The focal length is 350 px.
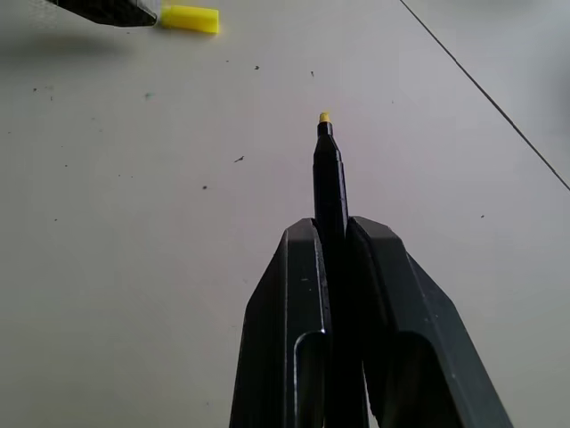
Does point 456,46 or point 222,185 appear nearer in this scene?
point 222,185

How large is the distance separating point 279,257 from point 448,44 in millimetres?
260

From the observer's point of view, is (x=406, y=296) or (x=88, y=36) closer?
(x=406, y=296)

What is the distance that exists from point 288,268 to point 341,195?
34 mm

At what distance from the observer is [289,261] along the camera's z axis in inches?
2.77

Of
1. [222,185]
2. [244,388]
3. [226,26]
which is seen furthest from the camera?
[226,26]

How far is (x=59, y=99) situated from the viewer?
0.184 m

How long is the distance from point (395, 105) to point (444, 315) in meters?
0.183

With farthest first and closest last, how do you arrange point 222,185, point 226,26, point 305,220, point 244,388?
point 226,26
point 222,185
point 305,220
point 244,388

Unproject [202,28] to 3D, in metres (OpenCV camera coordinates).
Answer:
(-0.050, -0.118, 0.222)

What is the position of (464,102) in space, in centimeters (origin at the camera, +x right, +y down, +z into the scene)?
(12.2, -7.4, 23.2)

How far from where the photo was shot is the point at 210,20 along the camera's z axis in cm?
21.9

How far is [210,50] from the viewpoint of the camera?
0.216 meters

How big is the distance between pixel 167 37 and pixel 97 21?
39 mm

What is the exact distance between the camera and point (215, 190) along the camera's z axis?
0.170 metres

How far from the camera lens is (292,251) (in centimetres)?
7.3

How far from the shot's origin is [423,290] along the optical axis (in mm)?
64

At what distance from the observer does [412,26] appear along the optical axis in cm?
26.2

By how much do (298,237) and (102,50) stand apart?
0.193 meters

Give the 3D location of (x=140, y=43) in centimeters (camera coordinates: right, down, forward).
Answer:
(-8.5, -10.3, 21.0)

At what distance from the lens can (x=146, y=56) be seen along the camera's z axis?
0.206 metres

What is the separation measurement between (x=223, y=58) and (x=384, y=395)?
0.206 m

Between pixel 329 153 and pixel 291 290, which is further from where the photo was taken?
pixel 329 153
